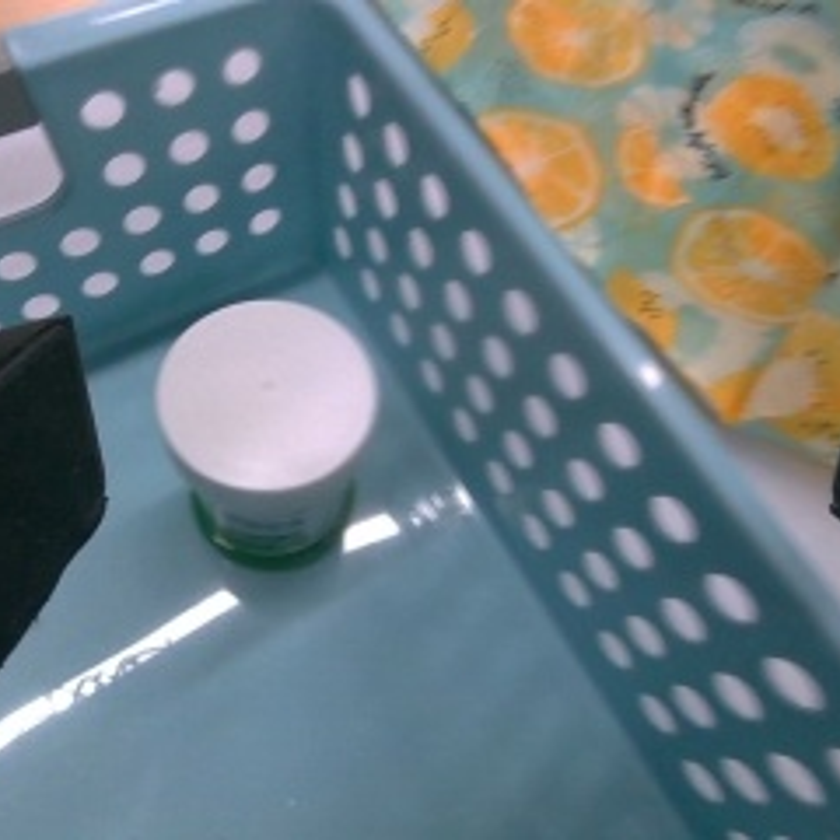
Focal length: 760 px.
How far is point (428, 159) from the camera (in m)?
0.143
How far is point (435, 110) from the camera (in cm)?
13.7
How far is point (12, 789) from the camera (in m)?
0.155
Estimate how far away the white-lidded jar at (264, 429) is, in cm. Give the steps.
Real span: about 3.9 cm
Opposite edges: (181, 469), (377, 375)
Span in the image = sqrt((377 - 181)^2 + (469 - 375)^2) = 217 px
Distance = focal length * real span / span in the image = 760 * 3.9 / 217 = 13.7 cm
